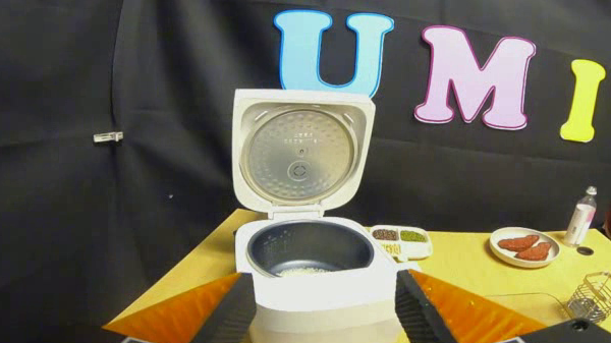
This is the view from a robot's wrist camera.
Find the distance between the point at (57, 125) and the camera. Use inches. 26.3 in
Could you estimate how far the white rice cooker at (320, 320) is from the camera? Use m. 0.343 m
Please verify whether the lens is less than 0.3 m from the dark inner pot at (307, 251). No
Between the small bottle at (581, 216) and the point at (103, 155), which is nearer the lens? The small bottle at (581, 216)
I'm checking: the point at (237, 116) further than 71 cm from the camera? No
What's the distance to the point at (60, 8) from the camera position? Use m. 0.558 m
